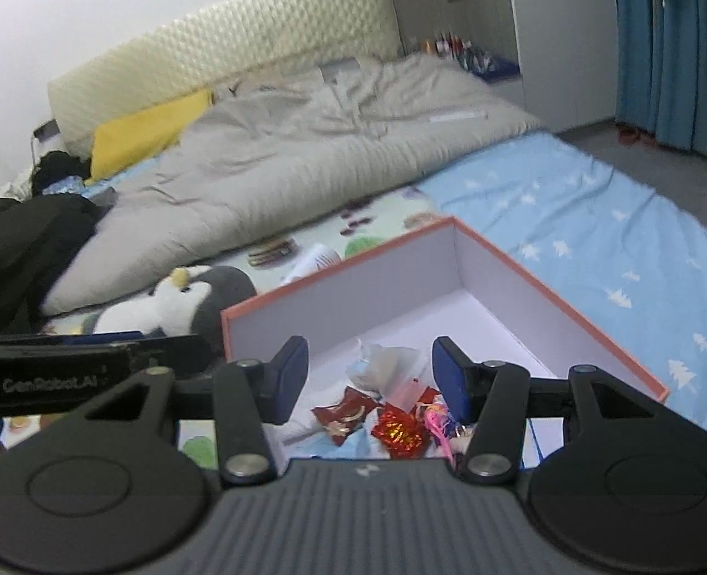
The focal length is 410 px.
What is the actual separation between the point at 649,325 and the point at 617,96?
213.4 cm

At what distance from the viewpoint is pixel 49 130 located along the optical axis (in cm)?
164.5

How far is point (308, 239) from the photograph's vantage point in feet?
2.451

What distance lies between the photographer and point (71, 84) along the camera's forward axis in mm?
1515

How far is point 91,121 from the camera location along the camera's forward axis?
1638 millimetres

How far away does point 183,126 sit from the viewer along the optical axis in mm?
1572

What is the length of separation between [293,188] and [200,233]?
194 mm

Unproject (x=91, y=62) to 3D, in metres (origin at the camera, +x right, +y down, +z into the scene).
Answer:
(-1.297, -1.047, 1.489)

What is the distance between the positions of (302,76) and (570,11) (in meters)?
1.348

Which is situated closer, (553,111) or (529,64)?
(529,64)

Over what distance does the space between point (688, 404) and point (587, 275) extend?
0.240 meters

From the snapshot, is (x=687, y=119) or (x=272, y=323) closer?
(x=272, y=323)

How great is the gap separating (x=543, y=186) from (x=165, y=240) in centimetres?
72.4

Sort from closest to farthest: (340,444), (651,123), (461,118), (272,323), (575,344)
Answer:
(575,344) → (340,444) → (272,323) → (461,118) → (651,123)

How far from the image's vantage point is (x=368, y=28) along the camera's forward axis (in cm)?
170.8

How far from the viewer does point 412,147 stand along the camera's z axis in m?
0.814

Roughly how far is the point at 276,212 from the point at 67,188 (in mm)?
1396

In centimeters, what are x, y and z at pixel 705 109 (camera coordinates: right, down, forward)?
(174.9, -83.3, 134.4)

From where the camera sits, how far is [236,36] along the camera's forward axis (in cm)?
161.6

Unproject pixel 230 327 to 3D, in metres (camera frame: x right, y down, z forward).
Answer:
(-0.140, 0.047, 0.454)

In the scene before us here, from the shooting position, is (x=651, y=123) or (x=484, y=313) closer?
(x=484, y=313)

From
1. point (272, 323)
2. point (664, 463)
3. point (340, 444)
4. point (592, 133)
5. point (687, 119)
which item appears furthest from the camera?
point (592, 133)

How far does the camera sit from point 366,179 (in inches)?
30.63
